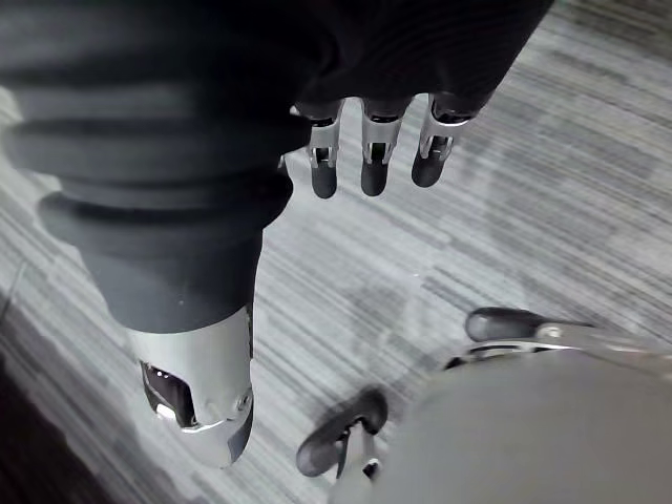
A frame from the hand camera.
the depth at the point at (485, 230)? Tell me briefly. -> Depth: 52.5 cm.
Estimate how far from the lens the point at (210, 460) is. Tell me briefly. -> The camera is 11.2 cm from the point at (210, 460).
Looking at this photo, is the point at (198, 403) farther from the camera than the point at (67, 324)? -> no
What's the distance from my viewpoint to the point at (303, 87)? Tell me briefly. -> Approximately 6.2 cm.
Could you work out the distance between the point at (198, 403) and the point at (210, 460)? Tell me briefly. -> Approximately 4.5 cm.
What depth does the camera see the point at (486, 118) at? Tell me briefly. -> The point at (486, 118) sits about 52.7 cm away.
